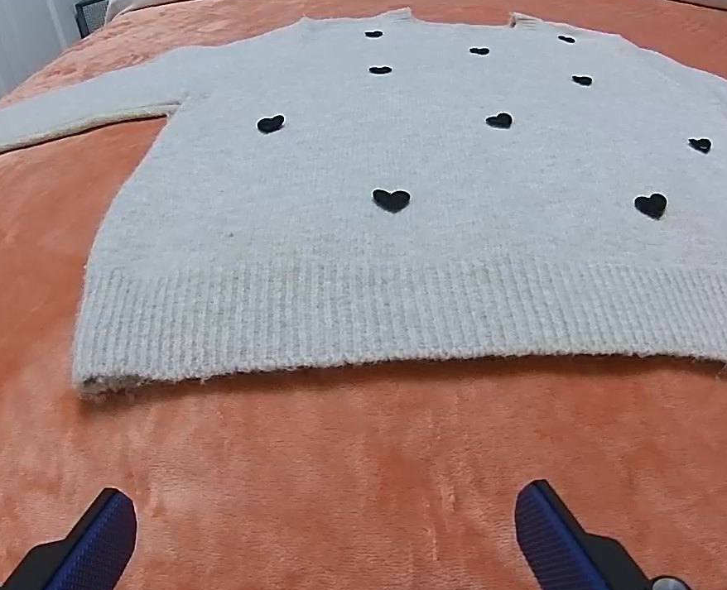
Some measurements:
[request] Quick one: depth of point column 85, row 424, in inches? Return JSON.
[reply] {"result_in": 7.8}
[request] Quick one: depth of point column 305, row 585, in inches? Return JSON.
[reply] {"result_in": 5.9}
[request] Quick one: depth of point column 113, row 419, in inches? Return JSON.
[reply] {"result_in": 7.9}
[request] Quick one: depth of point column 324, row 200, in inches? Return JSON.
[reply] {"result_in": 12.0}
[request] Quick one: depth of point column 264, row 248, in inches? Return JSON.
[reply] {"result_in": 10.8}
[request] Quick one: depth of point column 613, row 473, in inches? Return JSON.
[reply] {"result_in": 6.8}
